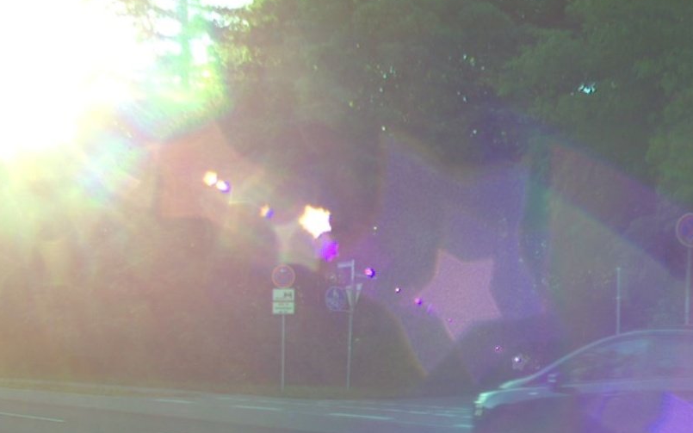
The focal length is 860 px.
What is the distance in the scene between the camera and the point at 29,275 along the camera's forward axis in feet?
113

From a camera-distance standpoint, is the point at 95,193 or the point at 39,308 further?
the point at 39,308

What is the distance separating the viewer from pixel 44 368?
35.4 meters

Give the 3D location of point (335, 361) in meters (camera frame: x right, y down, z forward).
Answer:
(-0.33, 4.20, 25.48)

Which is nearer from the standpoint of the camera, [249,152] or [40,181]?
[249,152]

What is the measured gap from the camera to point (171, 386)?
28.4 meters

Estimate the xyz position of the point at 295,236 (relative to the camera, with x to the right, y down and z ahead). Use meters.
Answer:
(-1.37, 0.57, 24.70)

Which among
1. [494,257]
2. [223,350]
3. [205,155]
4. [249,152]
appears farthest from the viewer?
[494,257]

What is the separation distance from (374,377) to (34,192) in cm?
1668

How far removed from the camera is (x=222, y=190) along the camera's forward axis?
26.8m

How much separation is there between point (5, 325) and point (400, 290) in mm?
20635

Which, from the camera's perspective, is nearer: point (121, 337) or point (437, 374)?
point (437, 374)

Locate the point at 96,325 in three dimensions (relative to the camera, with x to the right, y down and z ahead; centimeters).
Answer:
(-875, 384, 3178)

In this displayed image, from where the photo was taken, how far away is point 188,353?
93.6 feet

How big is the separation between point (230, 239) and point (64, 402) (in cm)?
690

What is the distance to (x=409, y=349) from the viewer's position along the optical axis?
24669 mm

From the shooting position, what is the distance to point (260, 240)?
2476 centimetres

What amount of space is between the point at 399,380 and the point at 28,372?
60.6 feet

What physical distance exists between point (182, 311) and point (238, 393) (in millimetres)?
4984

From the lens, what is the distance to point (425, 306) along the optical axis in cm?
2749

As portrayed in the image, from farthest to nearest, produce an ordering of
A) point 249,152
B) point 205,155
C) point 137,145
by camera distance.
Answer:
point 137,145, point 205,155, point 249,152

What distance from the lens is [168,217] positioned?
3039 centimetres

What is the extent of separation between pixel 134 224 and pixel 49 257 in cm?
999
